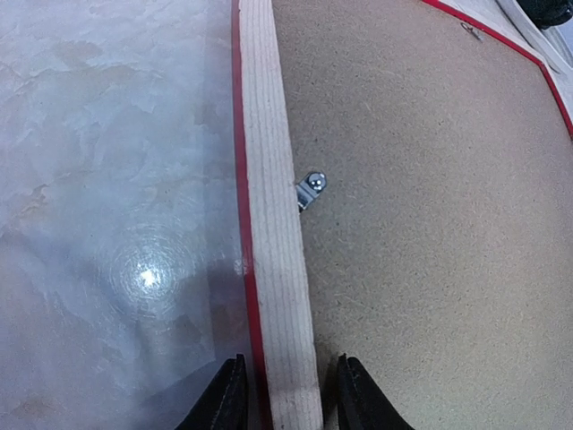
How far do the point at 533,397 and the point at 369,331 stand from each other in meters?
0.128

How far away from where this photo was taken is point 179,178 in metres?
0.109

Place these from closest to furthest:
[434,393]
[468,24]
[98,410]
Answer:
1. [98,410]
2. [434,393]
3. [468,24]

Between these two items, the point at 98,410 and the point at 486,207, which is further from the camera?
the point at 486,207

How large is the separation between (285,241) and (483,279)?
10.2cm

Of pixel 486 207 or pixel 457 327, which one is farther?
pixel 486 207

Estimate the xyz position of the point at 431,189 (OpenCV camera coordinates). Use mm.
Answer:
(66, -12, 135)

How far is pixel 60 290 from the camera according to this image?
0.086m

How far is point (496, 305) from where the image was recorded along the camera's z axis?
12.9 cm

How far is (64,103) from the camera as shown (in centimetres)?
10.2

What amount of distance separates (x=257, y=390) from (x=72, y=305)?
2.72 inches

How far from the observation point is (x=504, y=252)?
14.0 cm

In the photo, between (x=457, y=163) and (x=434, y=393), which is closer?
(x=434, y=393)

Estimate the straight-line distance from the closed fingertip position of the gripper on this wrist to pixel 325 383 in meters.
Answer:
0.019

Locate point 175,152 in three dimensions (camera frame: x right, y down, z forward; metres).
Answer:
(-0.041, -0.023, 0.111)

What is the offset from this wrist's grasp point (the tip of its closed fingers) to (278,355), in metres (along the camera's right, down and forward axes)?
(-0.004, -0.006, 0.001)

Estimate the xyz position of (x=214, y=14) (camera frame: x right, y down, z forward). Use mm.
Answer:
(-37, -101, 135)

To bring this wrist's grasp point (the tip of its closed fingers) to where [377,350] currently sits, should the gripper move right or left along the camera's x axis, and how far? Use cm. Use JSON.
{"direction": "right", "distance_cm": 3.3}

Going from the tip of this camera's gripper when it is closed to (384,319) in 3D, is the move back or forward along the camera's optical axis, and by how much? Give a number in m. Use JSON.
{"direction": "forward", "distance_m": 0.019}

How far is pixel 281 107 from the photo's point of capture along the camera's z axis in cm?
11.7

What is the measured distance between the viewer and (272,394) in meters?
0.090

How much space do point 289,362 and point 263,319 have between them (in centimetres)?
1.7

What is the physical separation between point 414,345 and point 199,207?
9.9 centimetres

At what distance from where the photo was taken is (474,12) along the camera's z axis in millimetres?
209

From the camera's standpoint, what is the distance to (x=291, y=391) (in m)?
0.092

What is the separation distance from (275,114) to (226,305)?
72 millimetres

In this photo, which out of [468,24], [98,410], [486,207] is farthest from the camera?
[468,24]
